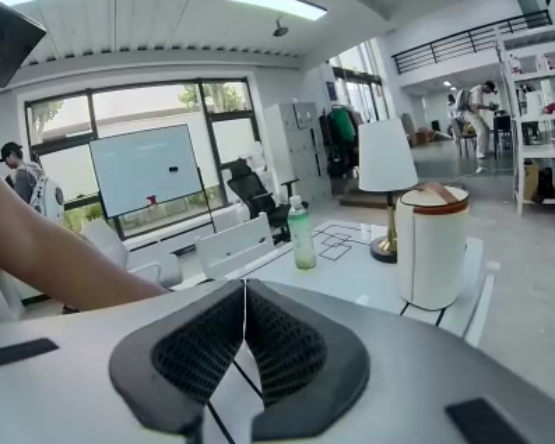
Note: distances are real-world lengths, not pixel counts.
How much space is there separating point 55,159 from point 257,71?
3.504 metres

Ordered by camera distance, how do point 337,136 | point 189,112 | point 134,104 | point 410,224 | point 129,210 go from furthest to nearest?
point 337,136 → point 189,112 → point 134,104 → point 129,210 → point 410,224

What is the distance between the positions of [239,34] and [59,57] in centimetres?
244.1

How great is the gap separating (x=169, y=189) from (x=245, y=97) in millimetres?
2254

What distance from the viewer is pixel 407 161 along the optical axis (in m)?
0.492

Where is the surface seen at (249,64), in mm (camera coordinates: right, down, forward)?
(-398, -2633, 2928)

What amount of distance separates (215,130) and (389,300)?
337.4cm

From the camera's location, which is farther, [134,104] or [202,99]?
[202,99]

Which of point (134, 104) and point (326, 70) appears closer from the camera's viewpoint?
point (134, 104)

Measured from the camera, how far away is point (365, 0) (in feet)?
5.632

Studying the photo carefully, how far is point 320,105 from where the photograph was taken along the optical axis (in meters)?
4.098

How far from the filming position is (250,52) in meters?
2.790

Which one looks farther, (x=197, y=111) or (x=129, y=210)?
(x=197, y=111)

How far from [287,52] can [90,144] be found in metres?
3.527

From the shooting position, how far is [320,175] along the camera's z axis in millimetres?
3666

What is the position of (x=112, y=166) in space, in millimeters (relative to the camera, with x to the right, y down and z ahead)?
(-1777, -539, 1812)

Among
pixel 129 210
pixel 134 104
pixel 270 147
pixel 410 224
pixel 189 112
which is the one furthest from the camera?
pixel 270 147

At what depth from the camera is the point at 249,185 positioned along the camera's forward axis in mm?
2598

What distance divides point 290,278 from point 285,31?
2.585 m

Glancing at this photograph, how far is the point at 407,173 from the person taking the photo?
1.636 ft

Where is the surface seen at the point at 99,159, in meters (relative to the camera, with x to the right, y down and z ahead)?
(-1.884, -0.596, 1.709)

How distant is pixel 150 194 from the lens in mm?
2148

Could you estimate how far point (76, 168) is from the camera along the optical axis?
2028 millimetres
